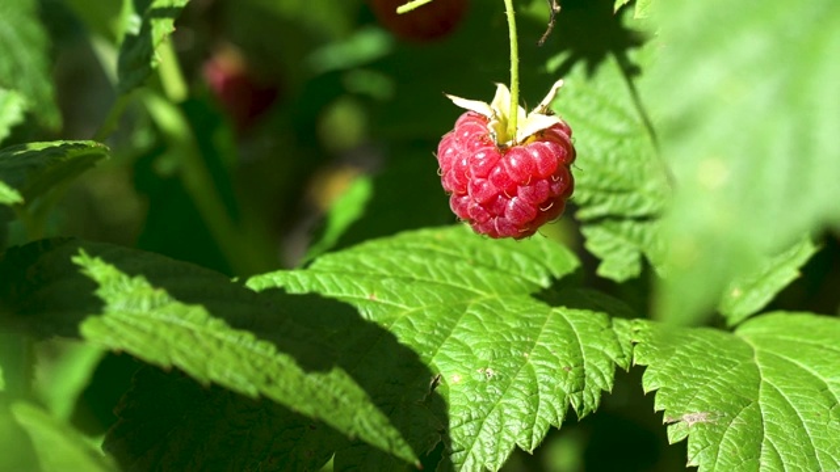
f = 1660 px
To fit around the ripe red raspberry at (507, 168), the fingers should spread 2 cm.
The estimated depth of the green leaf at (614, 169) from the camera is 26 cm.
